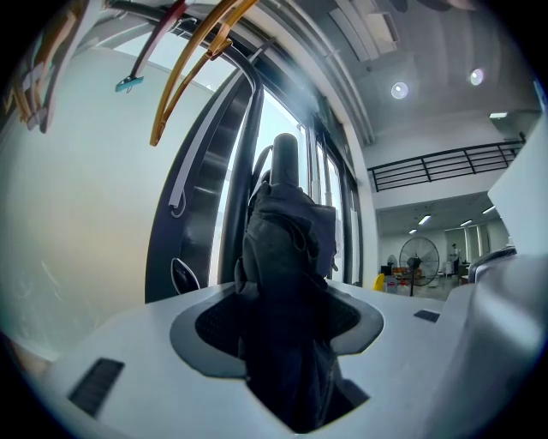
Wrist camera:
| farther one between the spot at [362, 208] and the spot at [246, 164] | the spot at [362, 208] |
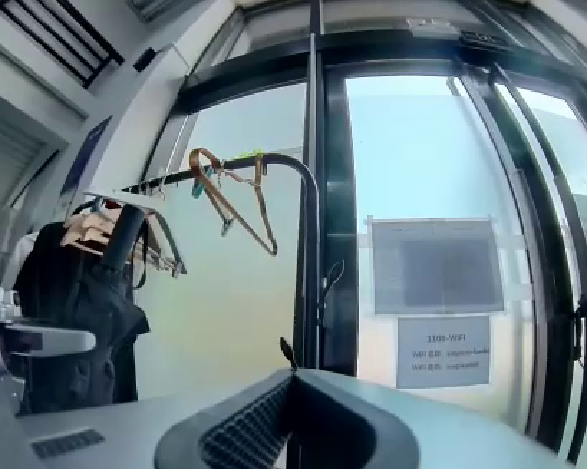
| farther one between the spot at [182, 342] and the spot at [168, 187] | the spot at [182, 342] |
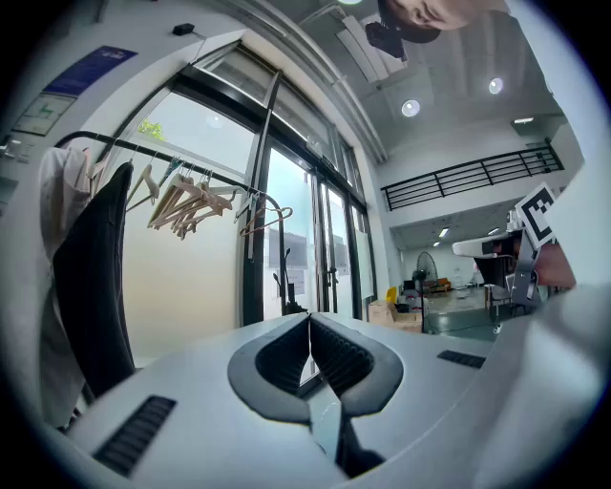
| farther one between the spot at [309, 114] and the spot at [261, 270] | the spot at [309, 114] |
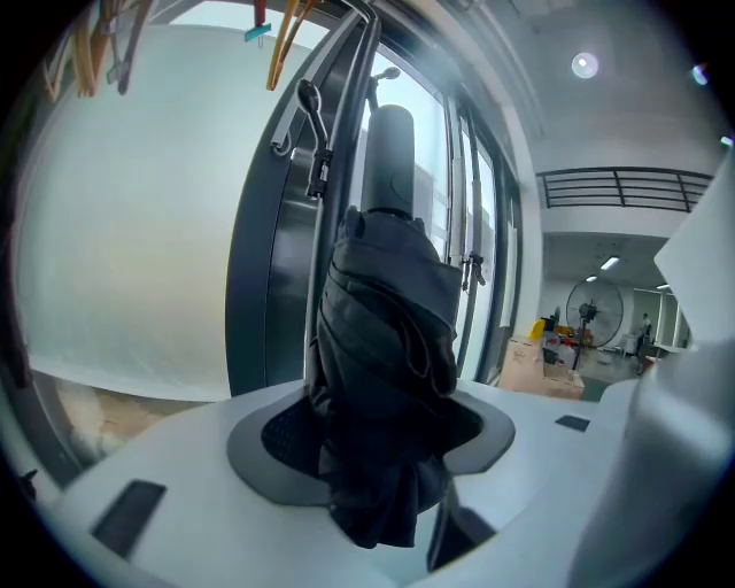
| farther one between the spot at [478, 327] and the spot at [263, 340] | the spot at [478, 327] |
